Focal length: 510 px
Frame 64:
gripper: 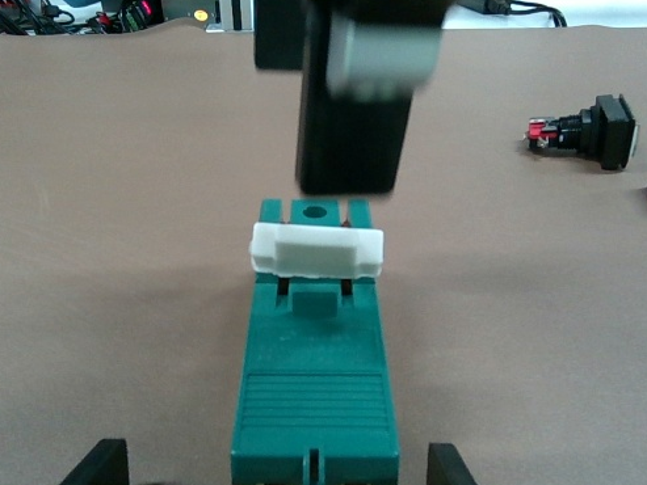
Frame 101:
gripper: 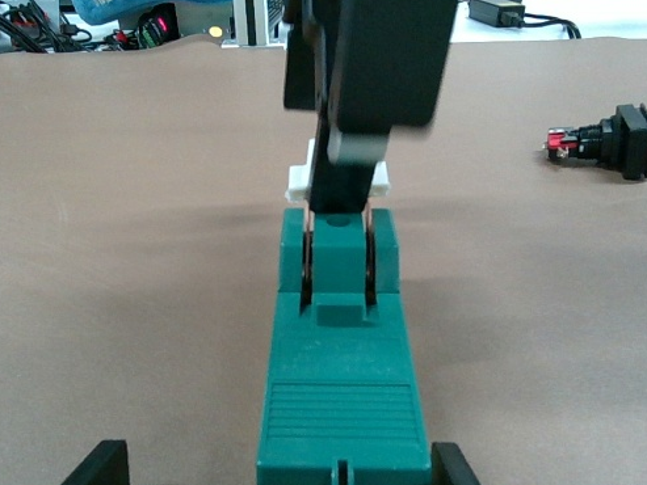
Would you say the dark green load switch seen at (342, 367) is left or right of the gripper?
right
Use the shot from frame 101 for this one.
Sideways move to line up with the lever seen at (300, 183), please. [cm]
0.6 centimeters right
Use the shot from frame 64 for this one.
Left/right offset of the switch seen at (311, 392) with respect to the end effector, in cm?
1.1 centimeters right
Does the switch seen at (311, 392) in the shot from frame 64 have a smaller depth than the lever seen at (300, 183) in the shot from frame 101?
yes
